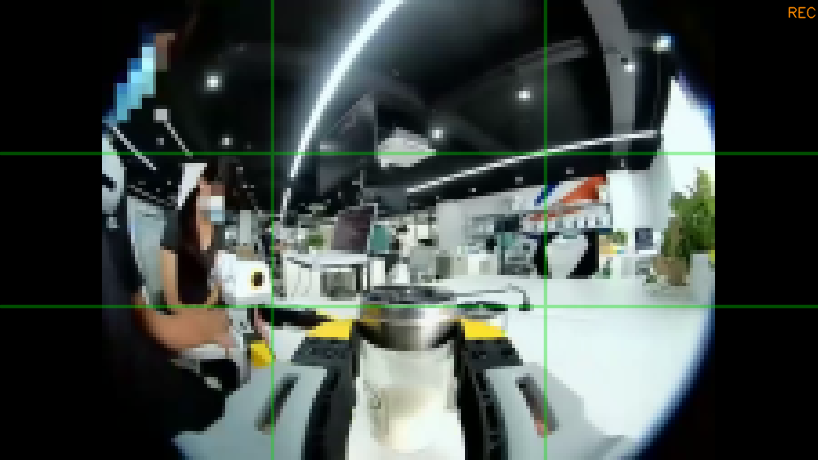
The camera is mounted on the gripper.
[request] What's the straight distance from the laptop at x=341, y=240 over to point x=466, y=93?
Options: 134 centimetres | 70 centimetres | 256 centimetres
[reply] 256 centimetres
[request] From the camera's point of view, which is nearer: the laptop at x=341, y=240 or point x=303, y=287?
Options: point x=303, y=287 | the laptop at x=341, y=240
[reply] the laptop at x=341, y=240
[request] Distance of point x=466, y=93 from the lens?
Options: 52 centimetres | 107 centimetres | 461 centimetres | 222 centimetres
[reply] 222 centimetres
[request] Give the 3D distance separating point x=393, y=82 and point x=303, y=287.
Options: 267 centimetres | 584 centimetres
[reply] 267 centimetres
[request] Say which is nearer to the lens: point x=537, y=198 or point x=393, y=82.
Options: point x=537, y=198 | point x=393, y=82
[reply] point x=393, y=82
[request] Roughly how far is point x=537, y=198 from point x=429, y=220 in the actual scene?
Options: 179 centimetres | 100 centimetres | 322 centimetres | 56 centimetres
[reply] 322 centimetres
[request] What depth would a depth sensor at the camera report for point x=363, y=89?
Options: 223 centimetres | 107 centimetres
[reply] 223 centimetres
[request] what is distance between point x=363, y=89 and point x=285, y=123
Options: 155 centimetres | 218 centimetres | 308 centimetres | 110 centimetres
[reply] 155 centimetres
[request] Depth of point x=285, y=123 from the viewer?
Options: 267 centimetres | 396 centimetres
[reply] 267 centimetres
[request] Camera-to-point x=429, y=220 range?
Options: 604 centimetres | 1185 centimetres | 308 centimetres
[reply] 604 centimetres
